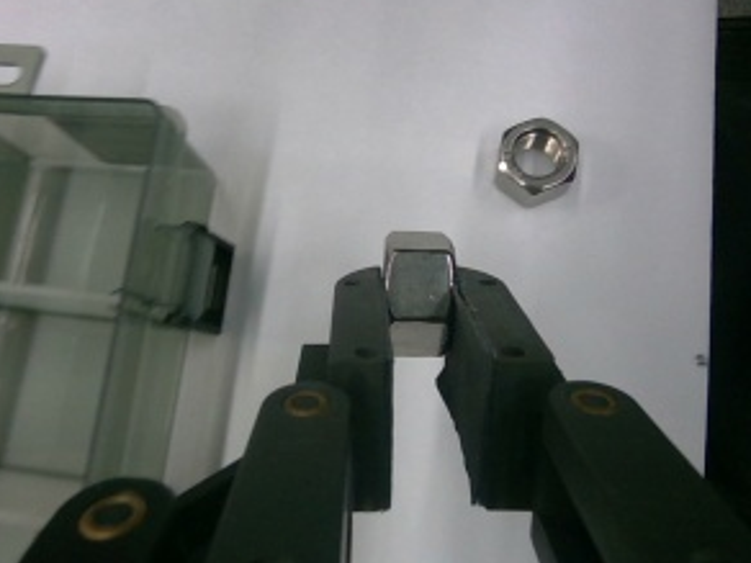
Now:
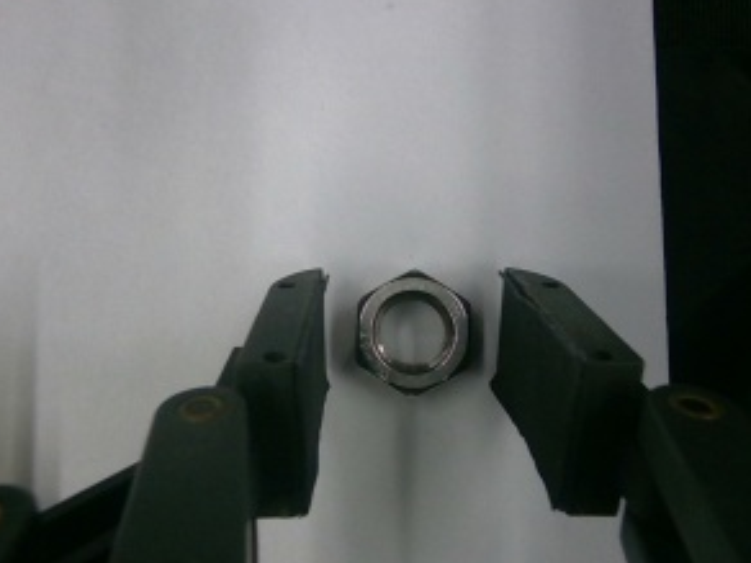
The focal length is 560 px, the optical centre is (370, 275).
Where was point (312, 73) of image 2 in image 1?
[479, 9]
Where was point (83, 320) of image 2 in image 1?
[305, 147]
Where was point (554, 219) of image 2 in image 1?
[637, 112]
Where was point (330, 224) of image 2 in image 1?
[482, 102]
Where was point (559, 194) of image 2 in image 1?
[642, 97]
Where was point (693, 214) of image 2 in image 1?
[741, 195]
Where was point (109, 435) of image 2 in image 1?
[312, 223]
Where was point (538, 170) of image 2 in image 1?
[629, 81]
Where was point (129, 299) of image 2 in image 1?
[338, 137]
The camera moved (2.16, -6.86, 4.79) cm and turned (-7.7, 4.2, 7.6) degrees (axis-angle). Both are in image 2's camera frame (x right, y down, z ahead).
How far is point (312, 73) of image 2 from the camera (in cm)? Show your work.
In image 1: (479, 9)
Lens distortion: small
With the camera's turn undone = (479, 9) rotated by (7.7, -4.2, -7.6) degrees = (400, -97)
Disparity in y = -97 − 73 = -170 px
Pixels from centre = -97 − 275 = -372 px
Depth = (focal length × move down − pixels from centre × move ahead) / disparity = (560 × (-6.86) − (-372) × 4.79) / (-170) = (-3841.6 − (-1781.88)) / (-170) = -2059.72 / (-170) = 12.1 cm
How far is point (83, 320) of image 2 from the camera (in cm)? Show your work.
In image 1: (305, 147)
Lens distortion: small
With the camera's turn undone = (305, 147) rotated by (7.7, -4.2, -7.6) degrees = (237, 76)
Disparity in y = 76 − 320 = -244 px
Pixels from centre = 76 − 275 = -199 px
Depth = (focal length × move down − pixels from centre × move ahead) / disparity = (560 × (-6.86) − (-199) × 4.79) / (-244) = (-3841.6 − (-953.21)) / (-244) = -2888.39 / (-244) = 11.8 cm
